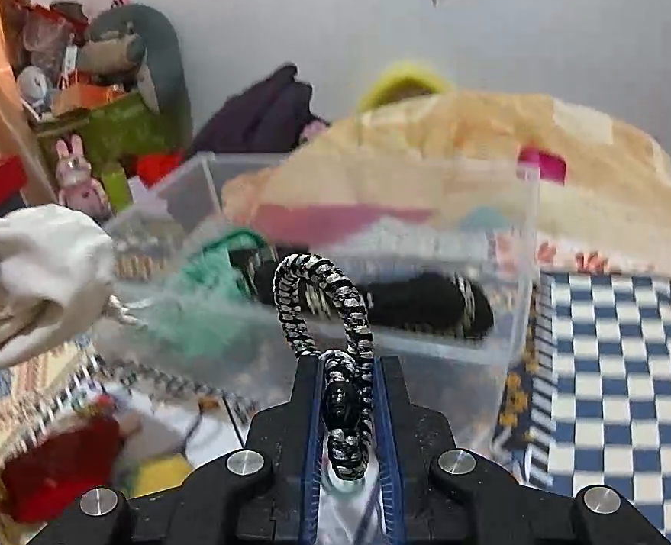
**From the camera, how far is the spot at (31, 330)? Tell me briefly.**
Somewhere near 16.2cm.

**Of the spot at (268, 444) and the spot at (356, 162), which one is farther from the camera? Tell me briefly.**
The farther one is the spot at (356, 162).

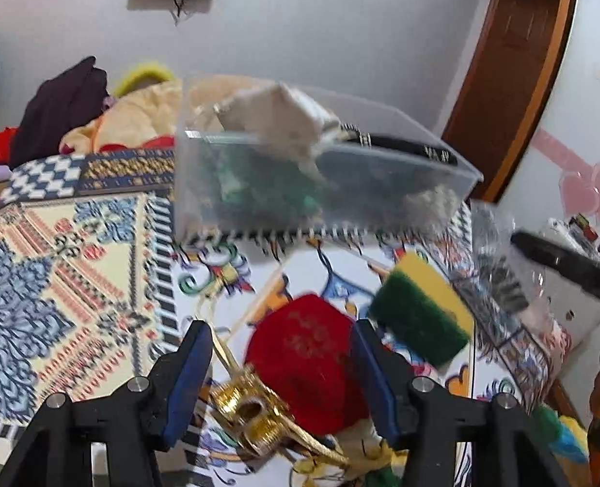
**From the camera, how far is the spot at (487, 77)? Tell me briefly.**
Somewhere near 165.1cm.

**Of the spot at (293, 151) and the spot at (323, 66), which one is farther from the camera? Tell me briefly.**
The farther one is the spot at (323, 66).

